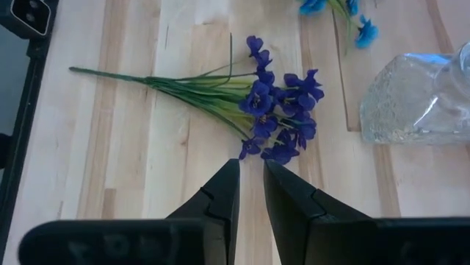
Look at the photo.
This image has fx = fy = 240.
What's the forward offset of the purple bloom at x=255, y=105 from the fingertips along the tool axis?
It's 0.115 m.
